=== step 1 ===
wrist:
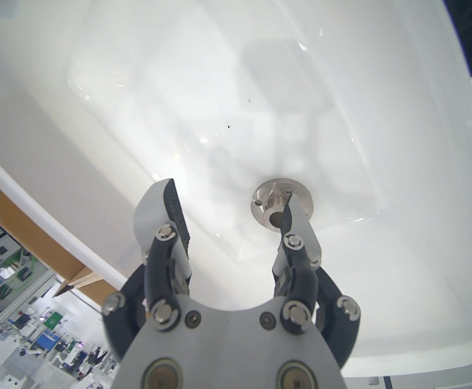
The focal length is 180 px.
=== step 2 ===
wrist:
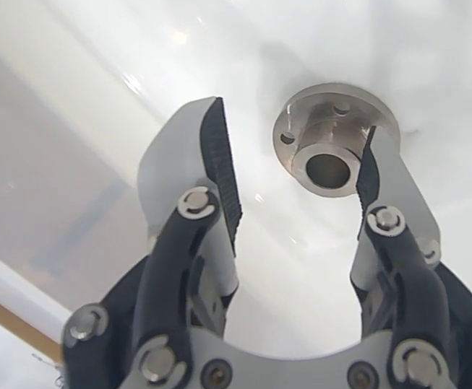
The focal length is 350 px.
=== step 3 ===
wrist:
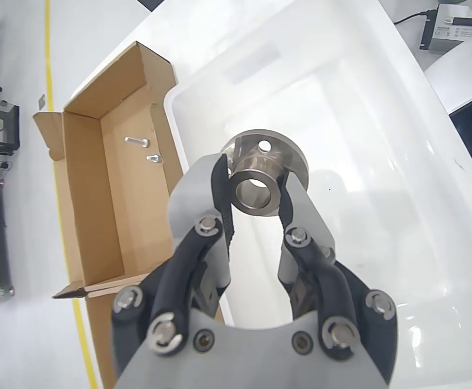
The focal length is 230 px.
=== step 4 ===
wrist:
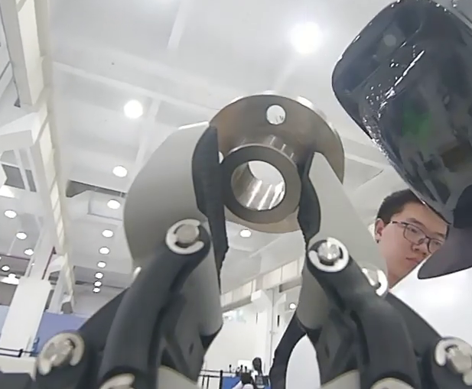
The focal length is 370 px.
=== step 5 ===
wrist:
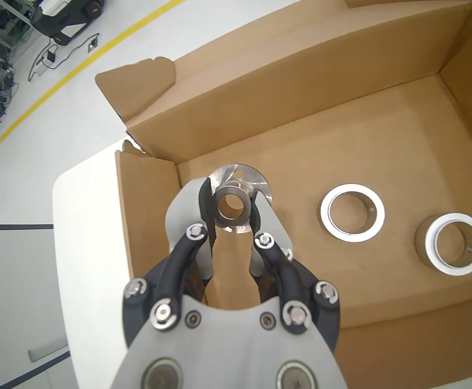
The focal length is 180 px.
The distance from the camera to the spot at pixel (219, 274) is 18 centimetres.
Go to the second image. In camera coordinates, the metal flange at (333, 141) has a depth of 13 centimetres.
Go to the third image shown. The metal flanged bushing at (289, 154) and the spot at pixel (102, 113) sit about 46 centimetres from each other.
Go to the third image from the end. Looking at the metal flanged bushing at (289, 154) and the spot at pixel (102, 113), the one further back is the spot at pixel (102, 113).
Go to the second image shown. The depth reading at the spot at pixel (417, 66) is 11 centimetres.
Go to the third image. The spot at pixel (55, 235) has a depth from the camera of 190 centimetres.
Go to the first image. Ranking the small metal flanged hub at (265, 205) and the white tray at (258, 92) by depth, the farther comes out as the small metal flanged hub.
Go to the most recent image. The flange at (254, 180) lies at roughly 13 centimetres from the camera.
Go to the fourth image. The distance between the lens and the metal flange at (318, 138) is 13 centimetres.
